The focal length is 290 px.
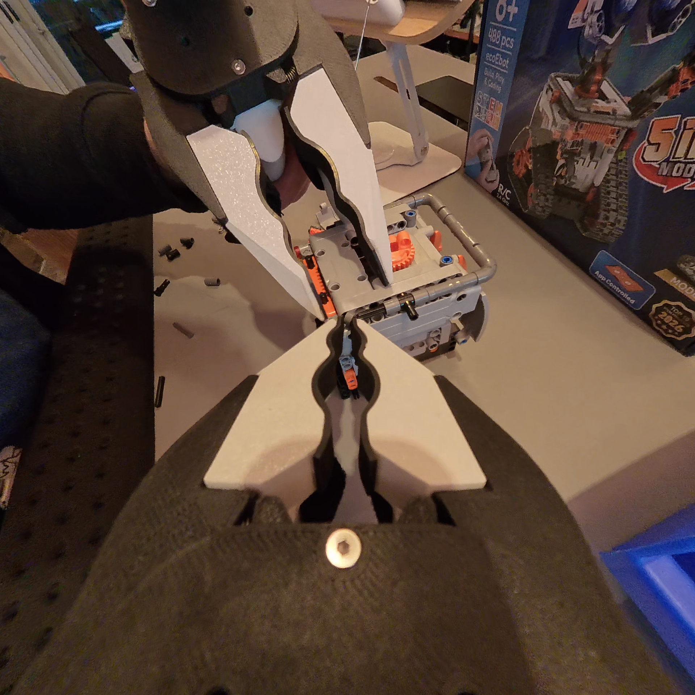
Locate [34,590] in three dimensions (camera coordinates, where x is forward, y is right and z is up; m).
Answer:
(0.178, -0.191, -0.149)

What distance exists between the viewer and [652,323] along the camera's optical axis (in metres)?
0.229

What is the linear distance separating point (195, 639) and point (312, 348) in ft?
0.258

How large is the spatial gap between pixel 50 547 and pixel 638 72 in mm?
482

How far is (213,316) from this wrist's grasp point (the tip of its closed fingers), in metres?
0.218

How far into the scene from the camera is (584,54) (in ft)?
0.676

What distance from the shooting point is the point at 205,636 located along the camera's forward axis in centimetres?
4.0

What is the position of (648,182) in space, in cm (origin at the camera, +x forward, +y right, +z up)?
(19.7, 20.3, 11.2)

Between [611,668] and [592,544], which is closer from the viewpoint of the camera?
[611,668]

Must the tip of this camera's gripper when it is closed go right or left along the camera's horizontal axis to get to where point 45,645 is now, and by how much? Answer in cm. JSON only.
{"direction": "left", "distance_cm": 16.9}

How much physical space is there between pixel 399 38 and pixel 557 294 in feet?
0.865

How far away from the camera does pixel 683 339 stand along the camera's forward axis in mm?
213

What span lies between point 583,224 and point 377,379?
0.910 feet

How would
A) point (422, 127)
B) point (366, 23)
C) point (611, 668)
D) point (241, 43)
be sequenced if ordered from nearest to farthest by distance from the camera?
1. point (611, 668)
2. point (241, 43)
3. point (366, 23)
4. point (422, 127)

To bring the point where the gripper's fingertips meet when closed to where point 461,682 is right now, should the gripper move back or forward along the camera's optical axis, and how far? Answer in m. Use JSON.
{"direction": "back", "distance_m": 0.115}

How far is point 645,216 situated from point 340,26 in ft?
1.079

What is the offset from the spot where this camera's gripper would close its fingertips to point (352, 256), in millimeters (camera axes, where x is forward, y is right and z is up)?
(25, 3, 40)

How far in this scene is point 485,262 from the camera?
162 mm

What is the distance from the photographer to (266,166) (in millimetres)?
179

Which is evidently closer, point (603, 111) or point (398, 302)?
point (398, 302)

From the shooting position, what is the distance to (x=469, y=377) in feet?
0.769

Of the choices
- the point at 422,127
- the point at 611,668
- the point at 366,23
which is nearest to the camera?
the point at 611,668

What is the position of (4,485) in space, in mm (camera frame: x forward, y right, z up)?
(220, -258, -104)

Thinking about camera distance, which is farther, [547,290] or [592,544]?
[547,290]

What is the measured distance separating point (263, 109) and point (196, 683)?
203mm

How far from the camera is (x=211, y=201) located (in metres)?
0.135

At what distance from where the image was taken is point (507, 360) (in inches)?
9.35
